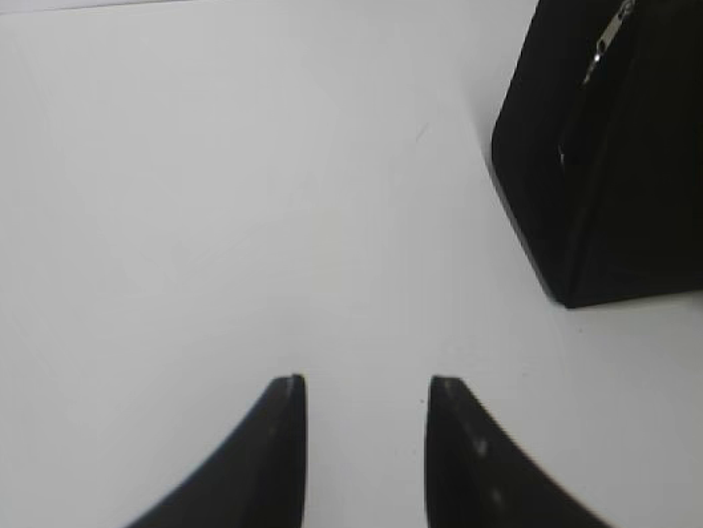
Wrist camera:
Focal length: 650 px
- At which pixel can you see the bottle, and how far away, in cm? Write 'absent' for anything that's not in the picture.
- absent
- Tell me how far it is between pixel (x=16, y=306) and the zipper at (x=611, y=32). I need it in cm. Write 'absent' for anything that's not in the picture.
- Just about 40.8 cm.
